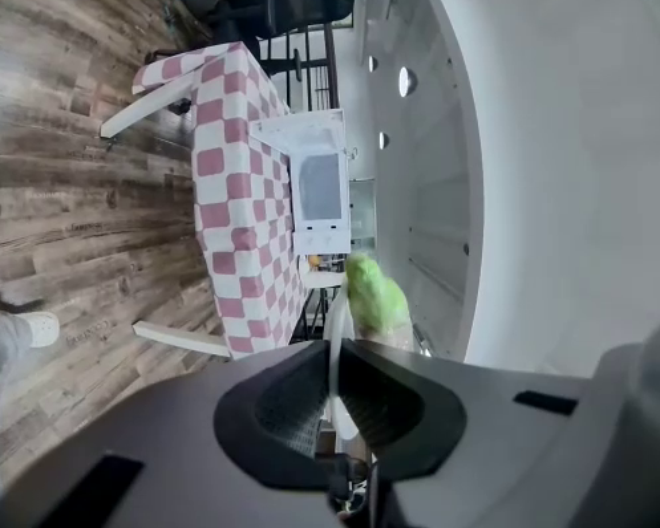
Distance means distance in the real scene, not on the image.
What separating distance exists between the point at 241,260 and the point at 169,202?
2.848ft

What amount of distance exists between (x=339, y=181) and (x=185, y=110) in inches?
46.04

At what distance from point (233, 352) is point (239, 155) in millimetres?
604

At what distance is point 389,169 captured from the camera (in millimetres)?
5137

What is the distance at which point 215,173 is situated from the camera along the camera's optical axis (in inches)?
17.15

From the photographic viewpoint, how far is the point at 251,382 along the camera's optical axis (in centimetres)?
6.9

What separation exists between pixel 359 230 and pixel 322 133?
6292 mm

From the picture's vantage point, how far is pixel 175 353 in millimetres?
972

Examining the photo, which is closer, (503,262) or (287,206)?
(287,206)

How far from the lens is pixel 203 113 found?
0.386 m

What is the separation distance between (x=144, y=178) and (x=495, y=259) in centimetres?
256.3

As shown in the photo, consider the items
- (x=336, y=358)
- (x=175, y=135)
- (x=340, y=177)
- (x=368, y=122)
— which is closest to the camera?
(x=336, y=358)

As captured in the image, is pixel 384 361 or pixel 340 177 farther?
pixel 340 177

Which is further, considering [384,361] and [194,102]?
[194,102]

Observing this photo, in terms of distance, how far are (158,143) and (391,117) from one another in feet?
18.825

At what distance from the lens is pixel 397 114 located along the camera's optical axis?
4.462 meters

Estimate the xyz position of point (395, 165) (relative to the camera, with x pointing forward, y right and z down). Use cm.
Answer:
(507.4, 186.3, -276.4)

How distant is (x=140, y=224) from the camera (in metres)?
0.754

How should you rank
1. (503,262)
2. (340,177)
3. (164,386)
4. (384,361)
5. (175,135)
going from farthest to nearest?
1. (503,262)
2. (175,135)
3. (340,177)
4. (384,361)
5. (164,386)

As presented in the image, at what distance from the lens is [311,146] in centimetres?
66.8

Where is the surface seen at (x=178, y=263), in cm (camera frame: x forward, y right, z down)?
(103.5, -90.5, 1.8)

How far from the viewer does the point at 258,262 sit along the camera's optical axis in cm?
53.7

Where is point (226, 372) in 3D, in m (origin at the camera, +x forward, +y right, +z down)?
(0.075, -0.043, 0.046)
